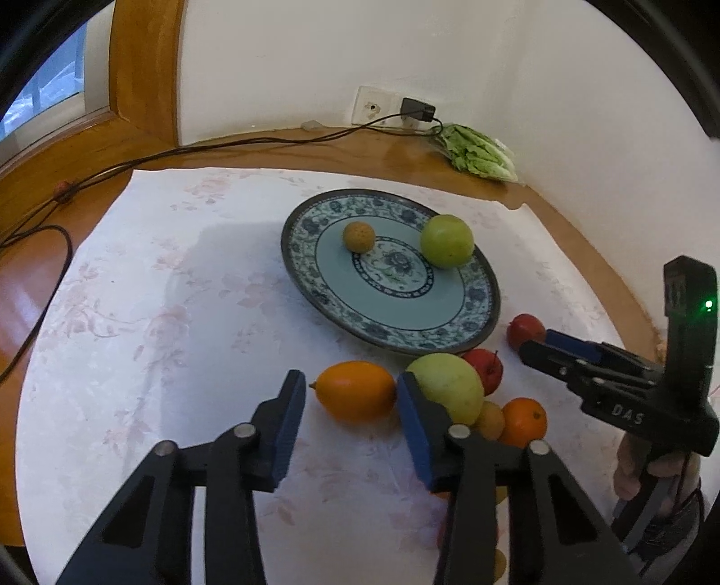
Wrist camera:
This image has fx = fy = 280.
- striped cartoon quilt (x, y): not in the image
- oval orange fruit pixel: x=355, y=396
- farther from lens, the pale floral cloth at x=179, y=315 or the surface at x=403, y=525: the pale floral cloth at x=179, y=315
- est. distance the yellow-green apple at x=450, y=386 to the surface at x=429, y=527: 0.078 m
